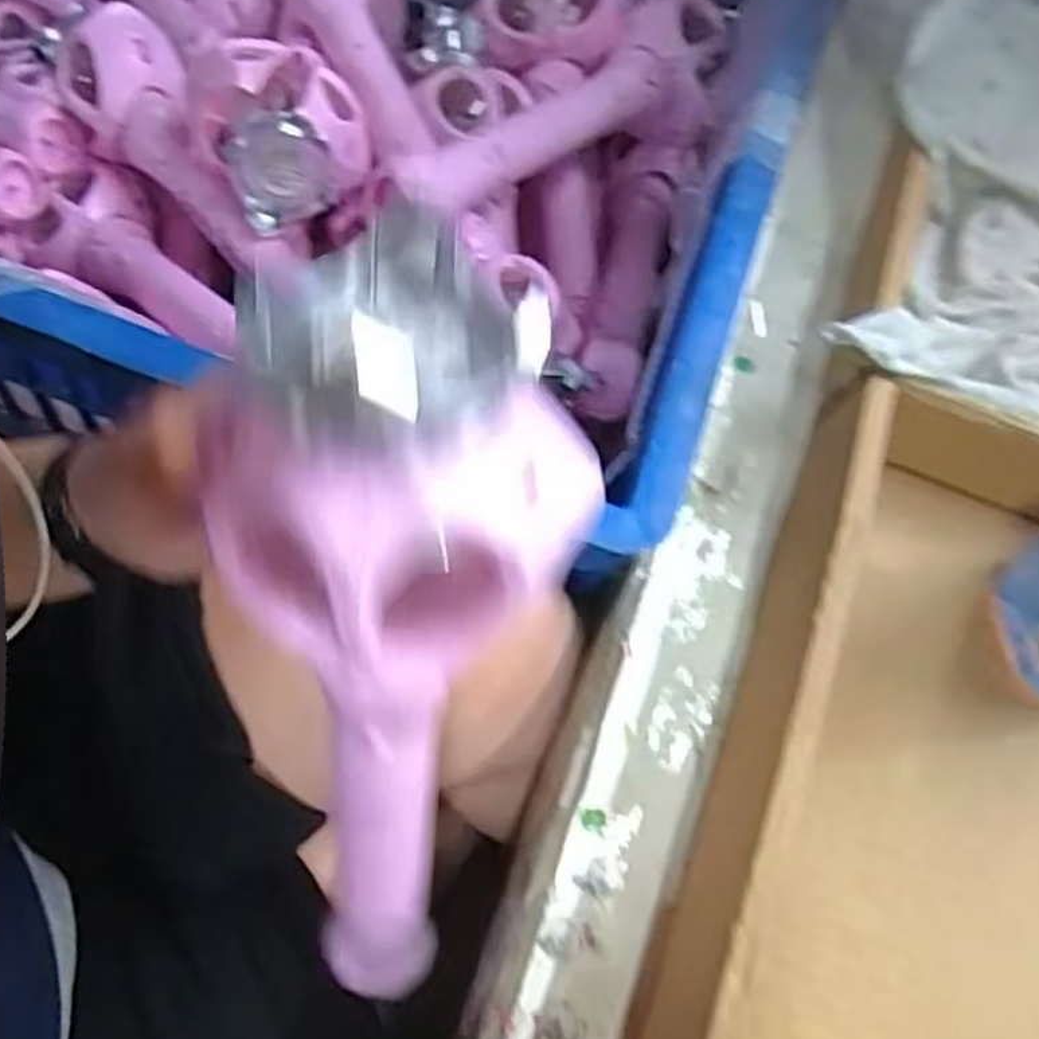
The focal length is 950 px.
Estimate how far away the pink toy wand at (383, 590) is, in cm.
31.4
